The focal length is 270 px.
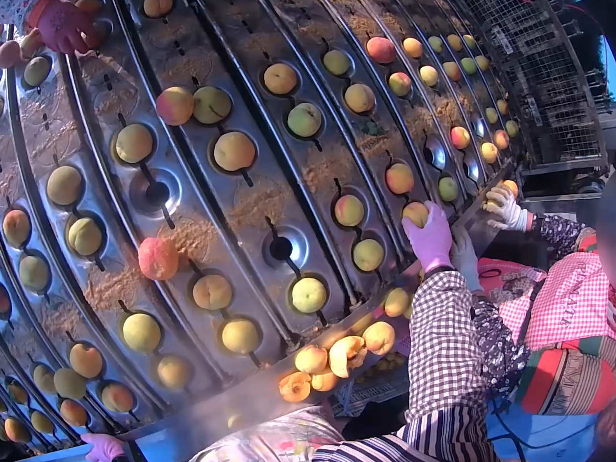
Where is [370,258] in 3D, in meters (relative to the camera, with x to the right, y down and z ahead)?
(0.115, 0.051, 0.489)

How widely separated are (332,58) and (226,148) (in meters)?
0.295

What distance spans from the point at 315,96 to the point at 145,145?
12.41 inches

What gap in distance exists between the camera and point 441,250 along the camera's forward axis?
46.6cm

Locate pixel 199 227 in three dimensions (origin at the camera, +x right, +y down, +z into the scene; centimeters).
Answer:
(-16.9, -0.5, 39.8)

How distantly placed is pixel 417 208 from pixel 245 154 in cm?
35.8

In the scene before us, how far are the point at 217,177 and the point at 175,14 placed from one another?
1.151ft

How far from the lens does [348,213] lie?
47.3cm

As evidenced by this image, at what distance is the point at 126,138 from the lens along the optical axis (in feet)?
1.065

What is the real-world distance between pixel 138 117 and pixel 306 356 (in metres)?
0.493

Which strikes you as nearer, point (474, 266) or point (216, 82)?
point (216, 82)

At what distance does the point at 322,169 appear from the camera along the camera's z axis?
1.540 ft

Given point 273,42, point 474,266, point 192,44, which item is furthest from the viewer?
point 474,266

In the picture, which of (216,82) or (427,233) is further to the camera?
(427,233)

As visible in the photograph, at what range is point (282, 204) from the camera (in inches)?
17.61

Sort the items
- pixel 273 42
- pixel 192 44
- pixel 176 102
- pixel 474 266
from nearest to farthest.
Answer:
pixel 176 102 < pixel 192 44 < pixel 273 42 < pixel 474 266

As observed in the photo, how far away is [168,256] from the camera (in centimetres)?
33.3

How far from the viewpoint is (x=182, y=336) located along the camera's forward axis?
39.1 cm

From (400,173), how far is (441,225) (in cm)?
13.3

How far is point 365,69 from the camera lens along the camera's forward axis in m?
0.504

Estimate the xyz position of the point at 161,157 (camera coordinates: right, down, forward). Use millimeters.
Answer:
(-230, -117, 372)

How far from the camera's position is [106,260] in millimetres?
334

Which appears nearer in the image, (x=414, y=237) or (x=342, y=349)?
(x=342, y=349)
